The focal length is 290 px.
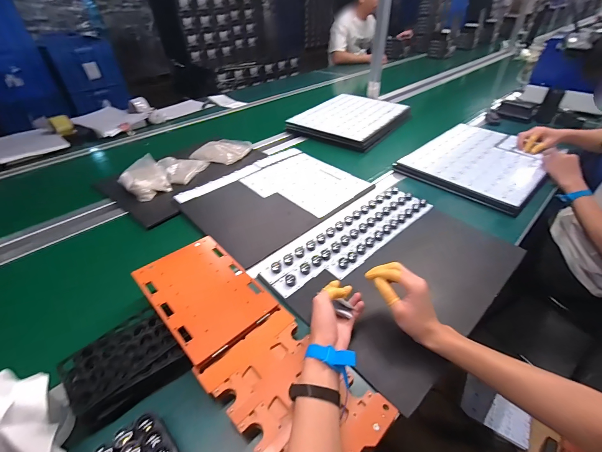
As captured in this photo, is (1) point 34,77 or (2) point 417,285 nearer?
(2) point 417,285

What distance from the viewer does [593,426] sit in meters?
0.338

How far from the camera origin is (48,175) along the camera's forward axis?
110.9 cm

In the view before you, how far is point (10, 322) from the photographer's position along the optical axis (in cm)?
73.8

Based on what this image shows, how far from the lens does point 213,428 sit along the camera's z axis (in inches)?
16.32

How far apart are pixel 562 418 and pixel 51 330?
3.586 ft

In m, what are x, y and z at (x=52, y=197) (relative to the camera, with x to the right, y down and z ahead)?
(-0.960, -0.112, 1.119)

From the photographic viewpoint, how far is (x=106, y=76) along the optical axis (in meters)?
2.125

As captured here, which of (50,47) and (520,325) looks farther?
(50,47)

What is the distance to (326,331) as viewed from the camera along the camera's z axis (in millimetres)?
414

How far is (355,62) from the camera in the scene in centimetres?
219.8

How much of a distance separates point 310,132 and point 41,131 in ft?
3.544

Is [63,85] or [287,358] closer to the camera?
[287,358]

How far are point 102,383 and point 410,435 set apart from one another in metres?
0.762

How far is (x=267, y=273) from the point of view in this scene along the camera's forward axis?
61.7 cm

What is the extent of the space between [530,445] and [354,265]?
760mm

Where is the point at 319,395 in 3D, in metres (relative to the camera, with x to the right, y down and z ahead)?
(0.023, 0.214, 0.365)

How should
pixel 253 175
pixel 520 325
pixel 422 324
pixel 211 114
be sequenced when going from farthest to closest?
pixel 211 114, pixel 520 325, pixel 253 175, pixel 422 324

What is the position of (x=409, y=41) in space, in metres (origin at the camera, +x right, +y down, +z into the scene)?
(0.900, -1.531, 2.408)

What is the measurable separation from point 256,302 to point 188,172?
59.1 cm

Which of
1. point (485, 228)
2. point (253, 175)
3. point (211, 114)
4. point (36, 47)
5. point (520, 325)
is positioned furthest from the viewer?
point (36, 47)

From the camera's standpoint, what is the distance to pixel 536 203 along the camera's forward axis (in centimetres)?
77.6

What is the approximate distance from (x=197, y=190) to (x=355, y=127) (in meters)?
0.673
